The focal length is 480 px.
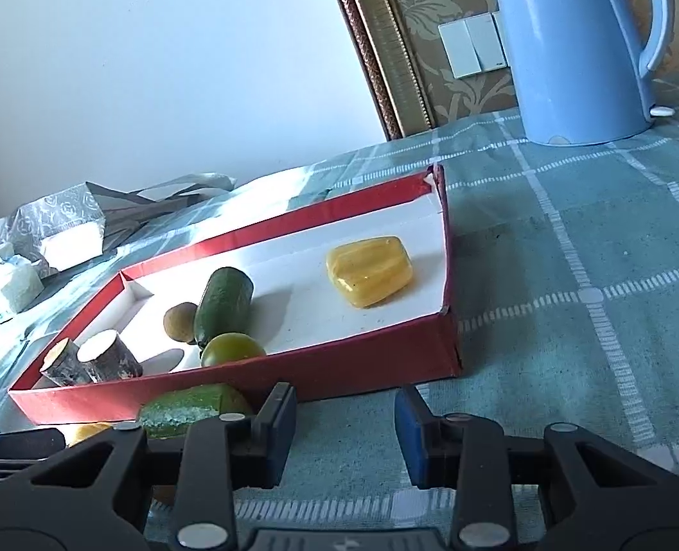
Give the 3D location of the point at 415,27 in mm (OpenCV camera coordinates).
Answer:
(115, -379, 660)

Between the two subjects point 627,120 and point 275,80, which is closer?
point 627,120

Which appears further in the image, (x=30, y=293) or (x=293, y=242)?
(x=30, y=293)

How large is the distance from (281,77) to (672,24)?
623 millimetres

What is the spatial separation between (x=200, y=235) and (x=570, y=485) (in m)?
0.55

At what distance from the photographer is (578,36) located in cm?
36.8

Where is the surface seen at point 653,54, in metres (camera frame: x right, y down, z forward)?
(0.289, -0.206, 0.340)

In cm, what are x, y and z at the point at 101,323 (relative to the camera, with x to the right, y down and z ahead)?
(-21.4, 4.3, 39.3)

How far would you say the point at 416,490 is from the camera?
0.524 feet

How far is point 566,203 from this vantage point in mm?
312

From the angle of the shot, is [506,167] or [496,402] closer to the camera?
[496,402]

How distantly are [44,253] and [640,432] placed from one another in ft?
2.67

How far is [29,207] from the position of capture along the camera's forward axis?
67.3 cm

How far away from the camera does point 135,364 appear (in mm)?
301

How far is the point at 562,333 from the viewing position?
7.98 inches

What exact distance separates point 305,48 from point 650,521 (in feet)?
2.66

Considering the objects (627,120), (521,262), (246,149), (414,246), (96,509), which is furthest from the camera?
(246,149)

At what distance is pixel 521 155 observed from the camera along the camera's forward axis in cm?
43.6

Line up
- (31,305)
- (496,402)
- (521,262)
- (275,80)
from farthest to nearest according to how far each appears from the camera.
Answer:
(275,80) > (31,305) > (521,262) > (496,402)

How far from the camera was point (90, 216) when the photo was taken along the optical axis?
2.174ft

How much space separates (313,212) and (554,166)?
21.4cm

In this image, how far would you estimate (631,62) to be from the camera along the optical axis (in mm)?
362

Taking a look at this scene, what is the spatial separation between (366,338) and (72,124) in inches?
39.81
